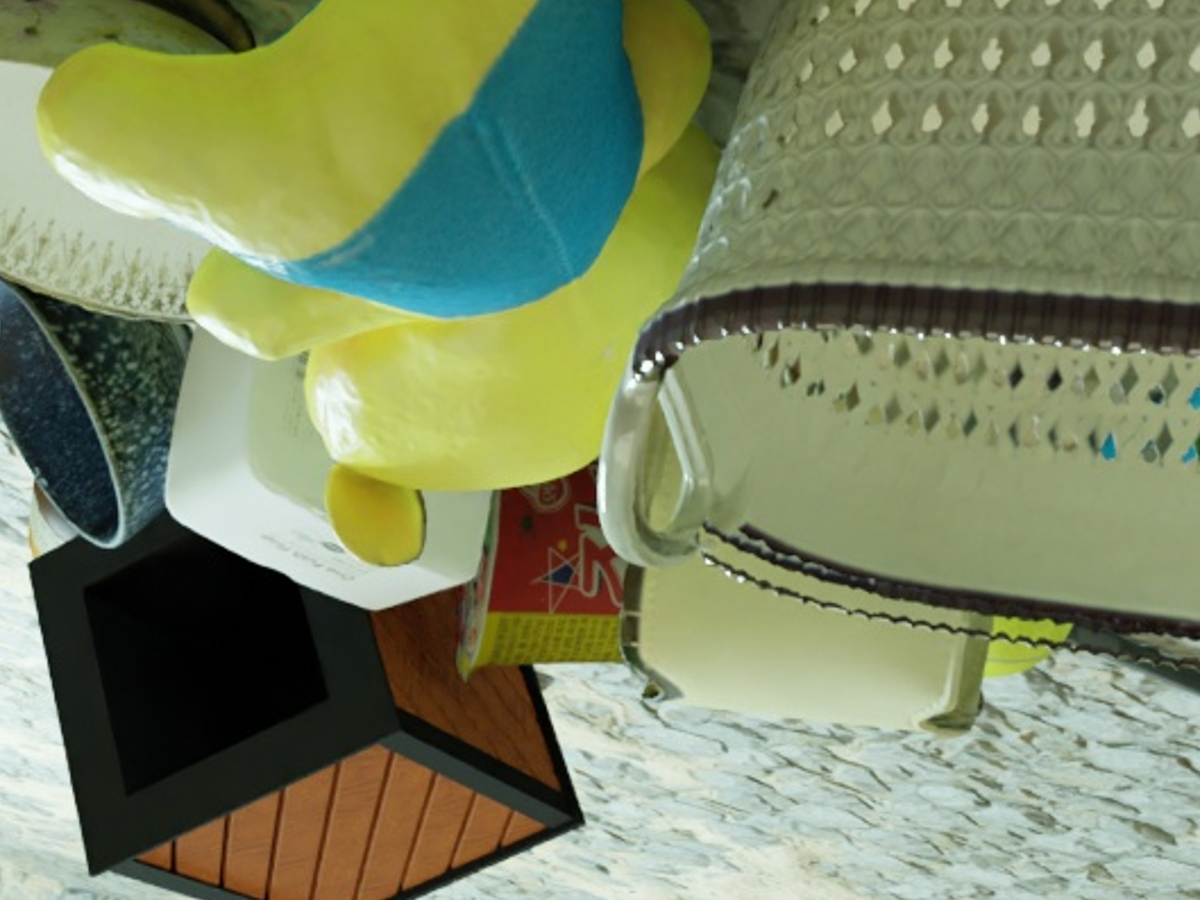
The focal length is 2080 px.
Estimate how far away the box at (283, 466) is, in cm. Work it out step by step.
Edge pixels: (175, 414), (481, 557)
Real size ≈ 12.0 cm
Apparent size = √((481 - 175)² + (557 - 414)²) = 338 px
Distance from the camera = focal length · real size / apparent size = 2080 · 12.0 / 338 = 73.8 cm
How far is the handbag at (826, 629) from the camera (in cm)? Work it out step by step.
Edge pixels: (623, 607), (983, 672)
Real size ≈ 12.4 cm
Apparent size = √((983 - 623)² + (672 - 607)²) = 366 px
Distance from the camera = focal length · real size / apparent size = 2080 · 12.4 / 366 = 70.5 cm
